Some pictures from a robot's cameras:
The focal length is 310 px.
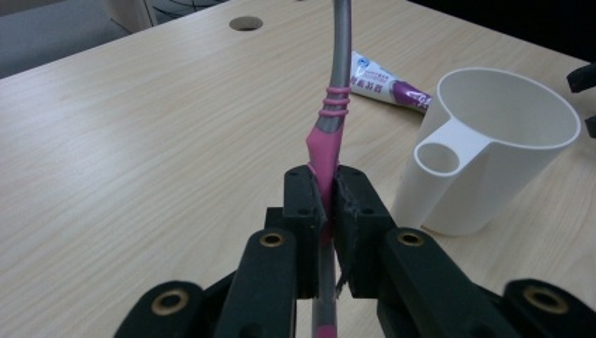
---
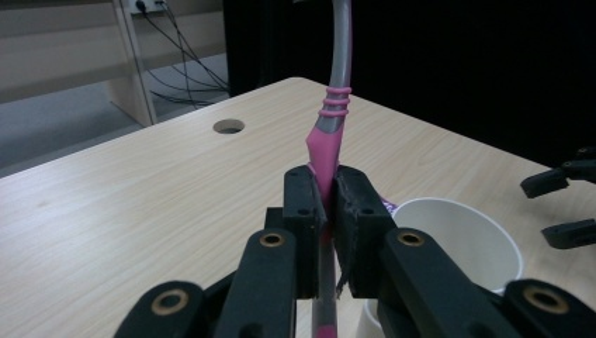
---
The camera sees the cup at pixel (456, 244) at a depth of 226 mm.
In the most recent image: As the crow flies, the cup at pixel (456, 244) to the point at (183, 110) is 1789 mm.
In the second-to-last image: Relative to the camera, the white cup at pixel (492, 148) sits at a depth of 156 mm.
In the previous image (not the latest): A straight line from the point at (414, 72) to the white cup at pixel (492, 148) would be 245 mm long.
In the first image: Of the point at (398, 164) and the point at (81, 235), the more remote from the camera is the point at (398, 164).
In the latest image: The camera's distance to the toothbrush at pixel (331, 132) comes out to 93 mm.
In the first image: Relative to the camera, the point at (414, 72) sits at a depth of 372 mm.
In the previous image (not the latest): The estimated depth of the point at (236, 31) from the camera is 430 mm.
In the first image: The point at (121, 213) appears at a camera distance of 233 mm.
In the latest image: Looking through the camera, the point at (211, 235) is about 306 mm away.
